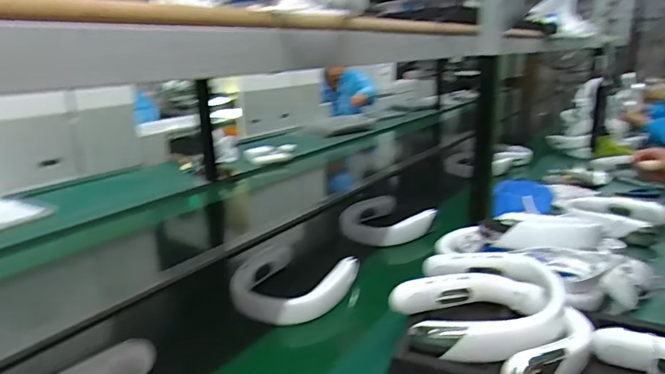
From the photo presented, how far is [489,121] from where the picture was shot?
99.0cm

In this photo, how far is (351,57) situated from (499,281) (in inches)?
15.54

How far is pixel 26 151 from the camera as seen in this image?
1.463 m

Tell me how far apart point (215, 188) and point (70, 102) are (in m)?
0.539

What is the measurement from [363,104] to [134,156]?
4.951 feet

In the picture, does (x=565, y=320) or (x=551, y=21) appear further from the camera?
(x=551, y=21)

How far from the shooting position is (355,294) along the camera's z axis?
3.005 ft

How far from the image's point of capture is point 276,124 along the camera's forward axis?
2.313 meters

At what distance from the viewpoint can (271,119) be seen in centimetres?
228.5

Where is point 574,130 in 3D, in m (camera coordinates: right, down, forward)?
(0.968, -0.227, 1.895)

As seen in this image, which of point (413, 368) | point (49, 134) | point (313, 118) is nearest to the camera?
point (413, 368)

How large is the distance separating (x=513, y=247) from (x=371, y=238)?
33.6 cm

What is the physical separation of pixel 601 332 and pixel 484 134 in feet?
1.655

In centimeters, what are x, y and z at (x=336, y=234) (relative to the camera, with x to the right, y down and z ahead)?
(0.9, 11.9, 119.3)

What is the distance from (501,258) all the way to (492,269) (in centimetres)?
2.2

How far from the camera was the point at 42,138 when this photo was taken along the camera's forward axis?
1.500 metres

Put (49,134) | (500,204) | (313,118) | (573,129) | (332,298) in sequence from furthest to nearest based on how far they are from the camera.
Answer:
(313,118), (573,129), (49,134), (500,204), (332,298)

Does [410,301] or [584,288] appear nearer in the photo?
[410,301]

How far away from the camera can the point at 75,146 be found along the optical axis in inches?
61.75

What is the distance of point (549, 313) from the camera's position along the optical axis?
628 mm

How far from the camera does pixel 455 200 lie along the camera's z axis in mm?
1189

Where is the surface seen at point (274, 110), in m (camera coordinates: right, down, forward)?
(-0.280, -0.372, 2.298)

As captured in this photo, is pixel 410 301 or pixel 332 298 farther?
pixel 332 298
